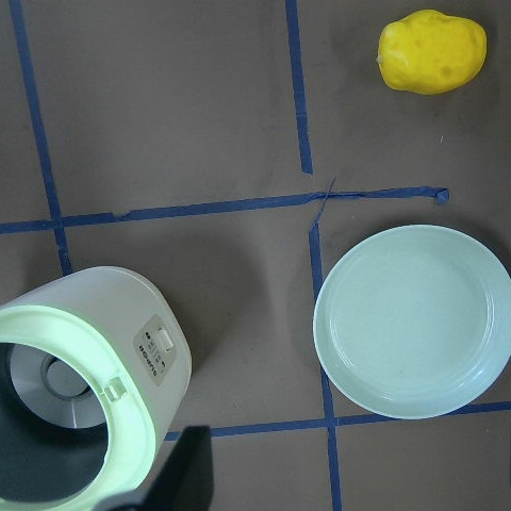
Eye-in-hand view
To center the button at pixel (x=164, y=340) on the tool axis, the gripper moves 5.9 in left and 1.6 in down.
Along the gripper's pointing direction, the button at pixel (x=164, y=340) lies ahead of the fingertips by 10.5 in.
